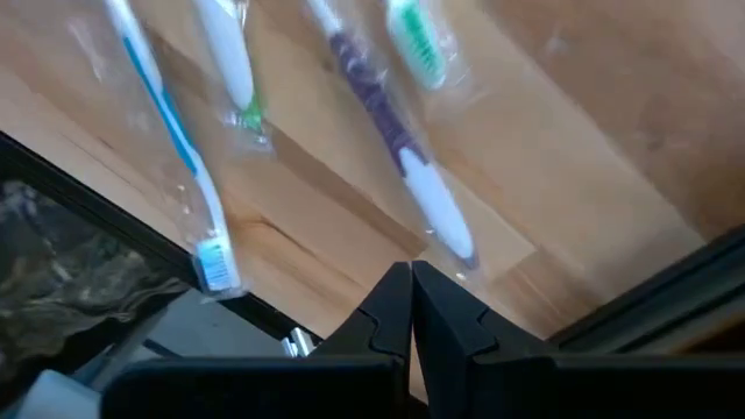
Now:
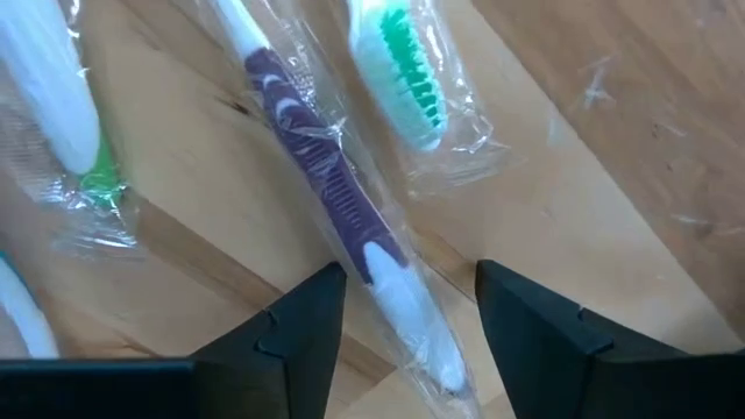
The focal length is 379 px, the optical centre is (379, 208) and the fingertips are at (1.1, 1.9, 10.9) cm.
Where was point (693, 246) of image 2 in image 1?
[651, 158]
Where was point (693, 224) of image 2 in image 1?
[645, 139]
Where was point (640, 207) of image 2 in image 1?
[600, 125]
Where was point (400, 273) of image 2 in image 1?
[424, 168]
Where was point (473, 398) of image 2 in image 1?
[480, 269]
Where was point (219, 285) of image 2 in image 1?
[315, 181]
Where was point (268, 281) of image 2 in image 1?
[343, 179]
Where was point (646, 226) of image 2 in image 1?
[607, 141]
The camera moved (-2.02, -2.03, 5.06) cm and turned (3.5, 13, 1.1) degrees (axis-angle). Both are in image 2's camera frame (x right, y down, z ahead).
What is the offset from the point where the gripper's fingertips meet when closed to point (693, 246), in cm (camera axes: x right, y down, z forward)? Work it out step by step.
Same point in image 1: (651, 158)
Lens distortion: small
With the camera's turn undone = (651, 158) rotated by (-3.5, -13, -1.1) degrees = (535, 182)
Shift in x = 535 - 693 = -158 px
Pixels from centre = 535 - 379 = 156 px
Depth = (focal length * move right - pixels from centre * move ahead) / shift = (379 * (-2.02) - 156 * 5.06) / (-158) = (-765.58 - 789.36) / (-158) = -1554.94 / (-158) = 9.8 cm
Right of the camera = (x - centre x) * depth / focal length = (693 - 379) * 9.8 / 379 = 8.1 cm
Down from the camera = (y - centre y) * depth / focal length = (246 - 208) * 9.8 / 379 = 1.0 cm
Offset = (right, down, depth) - fingertips = (8.1, 1.0, 9.8) - (1.1, 1.9, 10.9) = (7.0, -0.9, -1.1) cm
Between the fingers? no
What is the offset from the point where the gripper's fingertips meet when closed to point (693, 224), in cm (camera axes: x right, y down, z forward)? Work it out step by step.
Same point in image 1: (645, 139)
Lens distortion: small
With the camera's turn undone = (645, 139) rotated by (-3.5, -13, -1.1) degrees = (530, 166)
Shift in x = 530 - 693 = -163 px
Pixels from centre = 530 - 379 = 151 px
Depth = (focal length * move right - pixels from centre * move ahead) / shift = (379 * (-2.02) - 151 * 5.06) / (-163) = (-765.58 - 764.06) / (-163) = -1529.64 / (-163) = 9.4 cm
Right of the camera = (x - centre x) * depth / focal length = (693 - 379) * 9.4 / 379 = 7.8 cm
Down from the camera = (y - centre y) * depth / focal length = (224 - 208) * 9.4 / 379 = 0.4 cm
Offset = (right, down, depth) - fingertips = (7.8, 0.4, 9.4) - (1.1, 1.9, 10.9) = (6.7, -1.5, -1.5) cm
Between the fingers? no
